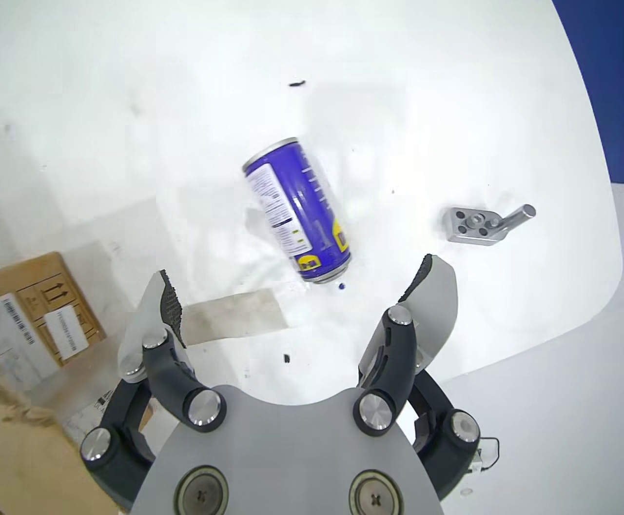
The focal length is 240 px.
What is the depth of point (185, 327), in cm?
25.4
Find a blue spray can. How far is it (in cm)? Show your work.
Position in the image: (280, 174)
Edge pixels: (267, 148), (332, 279)
Apparent span = √((332 − 267)² + (279 − 148)²) = 146 px
Physical span ≈ 9.7 cm
Depth = focal length × physical span / apparent span = 240 × 9.7 / 146 = 15.9 cm
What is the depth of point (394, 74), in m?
0.159
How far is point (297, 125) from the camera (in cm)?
18.0
